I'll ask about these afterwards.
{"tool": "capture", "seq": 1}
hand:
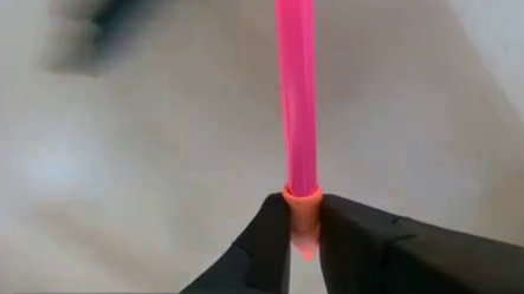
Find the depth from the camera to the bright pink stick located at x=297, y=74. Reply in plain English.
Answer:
Estimated at 8.3 cm.
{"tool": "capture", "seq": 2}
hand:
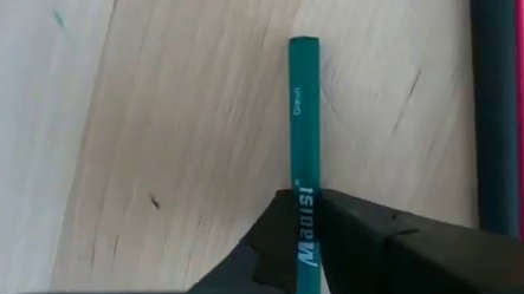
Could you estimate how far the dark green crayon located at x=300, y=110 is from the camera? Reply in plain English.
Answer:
Roughly 9.6 cm from the viewpoint.
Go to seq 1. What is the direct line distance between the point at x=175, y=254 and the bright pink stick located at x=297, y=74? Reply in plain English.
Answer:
~10.9 cm
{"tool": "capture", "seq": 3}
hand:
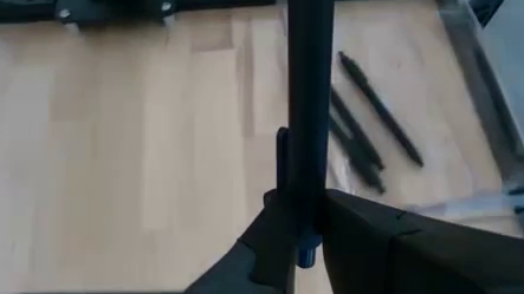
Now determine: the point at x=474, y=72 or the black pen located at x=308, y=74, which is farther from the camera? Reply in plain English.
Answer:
The point at x=474, y=72 sits farther back.
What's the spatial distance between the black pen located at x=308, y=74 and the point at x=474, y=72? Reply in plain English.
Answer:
roughly 38.4 cm
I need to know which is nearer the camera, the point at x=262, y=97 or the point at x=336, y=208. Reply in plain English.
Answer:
The point at x=336, y=208 is nearer the lens.
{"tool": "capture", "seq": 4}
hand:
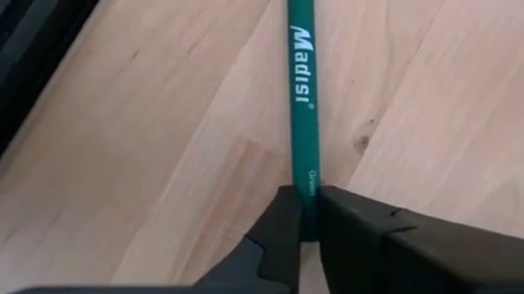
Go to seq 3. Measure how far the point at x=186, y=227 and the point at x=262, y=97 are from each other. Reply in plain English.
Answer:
Around 14.9 cm, point to point.
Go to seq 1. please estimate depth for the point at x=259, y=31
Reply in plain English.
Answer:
11.3 cm, roughly.
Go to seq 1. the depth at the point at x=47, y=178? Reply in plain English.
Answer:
The point at x=47, y=178 sits about 14.8 cm away.
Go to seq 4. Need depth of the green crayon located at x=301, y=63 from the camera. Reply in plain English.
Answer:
Depth: 9.8 cm.
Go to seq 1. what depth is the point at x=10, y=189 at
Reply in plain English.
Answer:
It's 15.2 cm away.
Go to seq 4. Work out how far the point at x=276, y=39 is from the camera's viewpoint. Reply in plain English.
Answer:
Estimated at 10.6 cm.
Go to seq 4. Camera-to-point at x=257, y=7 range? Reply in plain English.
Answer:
I'd estimate 10.7 cm.
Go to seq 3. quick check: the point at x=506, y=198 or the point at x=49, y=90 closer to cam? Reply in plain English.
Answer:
That's the point at x=506, y=198.
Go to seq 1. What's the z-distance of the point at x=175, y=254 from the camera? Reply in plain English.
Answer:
The depth is 16.3 cm.
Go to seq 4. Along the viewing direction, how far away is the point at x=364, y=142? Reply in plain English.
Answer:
That's 10.2 cm.
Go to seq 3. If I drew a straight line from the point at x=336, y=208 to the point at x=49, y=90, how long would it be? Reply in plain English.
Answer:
39.9 cm
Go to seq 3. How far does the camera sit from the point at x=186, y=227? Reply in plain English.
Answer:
It's about 34.2 cm away.
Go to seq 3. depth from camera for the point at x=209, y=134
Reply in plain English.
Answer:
Its depth is about 38.0 cm.
